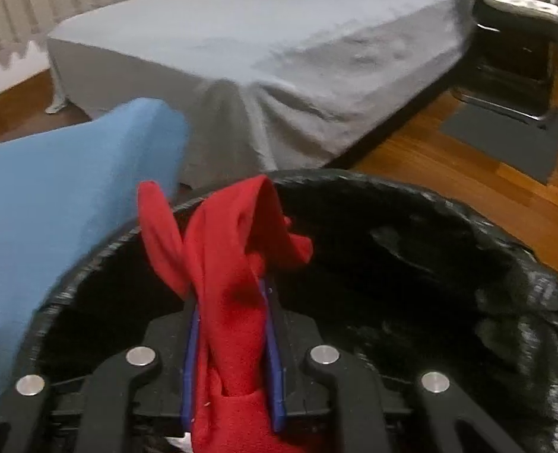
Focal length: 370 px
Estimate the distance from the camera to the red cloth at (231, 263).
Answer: approximately 0.103m
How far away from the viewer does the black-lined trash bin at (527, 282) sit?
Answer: approximately 0.187m
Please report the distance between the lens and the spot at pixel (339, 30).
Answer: approximately 0.839m
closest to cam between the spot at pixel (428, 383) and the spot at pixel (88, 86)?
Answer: the spot at pixel (428, 383)
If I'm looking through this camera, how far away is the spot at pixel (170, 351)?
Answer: approximately 0.083m
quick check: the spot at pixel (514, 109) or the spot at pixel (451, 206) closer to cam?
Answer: the spot at pixel (451, 206)
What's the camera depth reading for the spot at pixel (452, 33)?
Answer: approximately 1.295m
